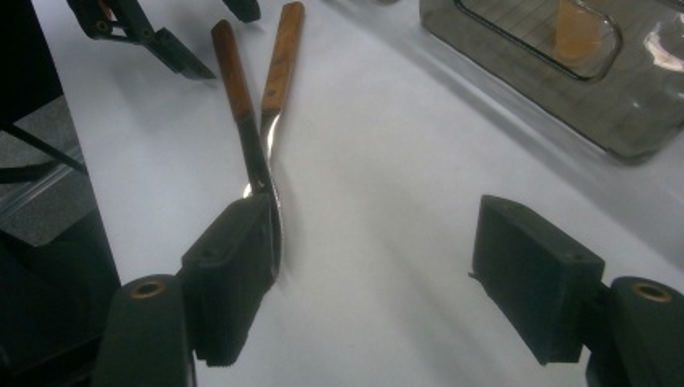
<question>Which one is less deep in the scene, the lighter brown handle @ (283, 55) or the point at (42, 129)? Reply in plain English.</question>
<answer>The lighter brown handle @ (283, 55) is the nearer one.</answer>
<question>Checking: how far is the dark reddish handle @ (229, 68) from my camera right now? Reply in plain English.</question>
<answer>Estimated at 23.8 centimeters.</answer>
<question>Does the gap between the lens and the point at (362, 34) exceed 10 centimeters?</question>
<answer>yes</answer>
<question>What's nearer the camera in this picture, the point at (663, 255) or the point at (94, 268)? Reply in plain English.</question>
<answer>It's the point at (663, 255).</answer>
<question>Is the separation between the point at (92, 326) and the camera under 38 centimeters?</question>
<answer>yes</answer>
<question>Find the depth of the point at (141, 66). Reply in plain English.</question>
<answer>27.7 centimeters, roughly.</answer>
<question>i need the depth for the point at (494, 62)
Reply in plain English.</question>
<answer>About 18.9 centimeters.</answer>
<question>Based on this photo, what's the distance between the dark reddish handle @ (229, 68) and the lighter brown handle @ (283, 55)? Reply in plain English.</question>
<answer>Best guess: 3.9 centimeters.</answer>
